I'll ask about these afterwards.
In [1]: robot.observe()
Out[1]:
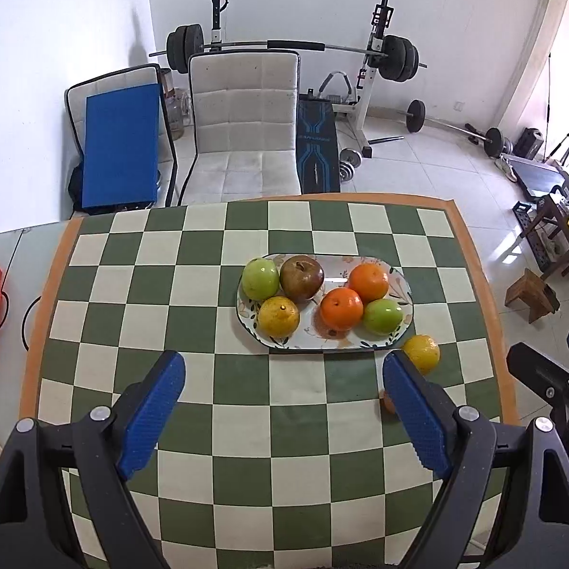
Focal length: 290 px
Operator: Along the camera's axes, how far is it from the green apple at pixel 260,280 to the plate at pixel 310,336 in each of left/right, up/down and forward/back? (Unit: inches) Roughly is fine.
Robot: right 3 inches, down 3 inches and forward 1 inch
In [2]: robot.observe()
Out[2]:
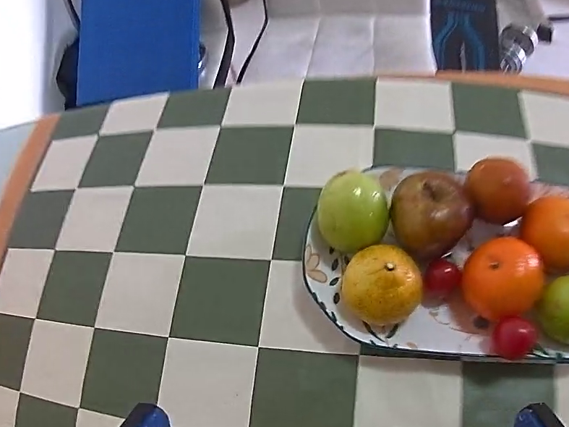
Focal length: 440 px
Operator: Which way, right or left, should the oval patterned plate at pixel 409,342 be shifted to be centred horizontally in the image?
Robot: left
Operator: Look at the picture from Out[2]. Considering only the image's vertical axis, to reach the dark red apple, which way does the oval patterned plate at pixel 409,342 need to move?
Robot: up
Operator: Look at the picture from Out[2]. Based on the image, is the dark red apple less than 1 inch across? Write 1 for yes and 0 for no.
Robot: 0
